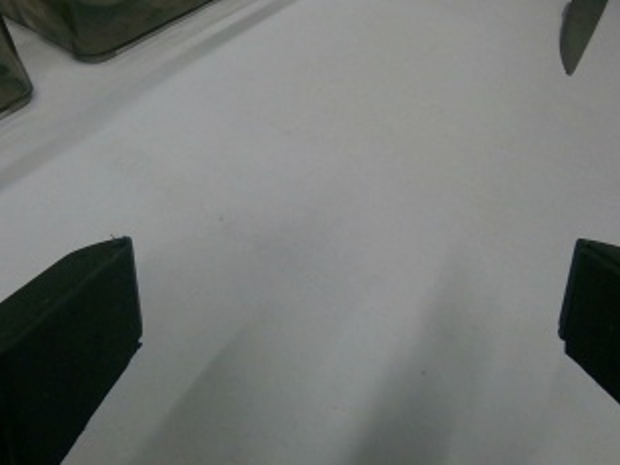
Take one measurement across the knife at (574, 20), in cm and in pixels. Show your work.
Actual span ≈ 2.0 cm
Opposite edges: (564, 16), (593, 30)
Span in the image = √((593 - 564)² + (30 - 16)²) = 32 px
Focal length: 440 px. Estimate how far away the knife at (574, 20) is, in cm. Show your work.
Distance from the camera = focal length · actual span / span in the image = 440 · 2.0 / 32 = 27.5 cm
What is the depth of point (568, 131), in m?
0.206
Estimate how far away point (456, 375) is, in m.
0.128
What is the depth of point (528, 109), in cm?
21.2
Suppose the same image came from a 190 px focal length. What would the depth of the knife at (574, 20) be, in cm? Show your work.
Distance from the camera = focal length · actual span / span in the image = 190 · 2.0 / 32 = 11.9 cm
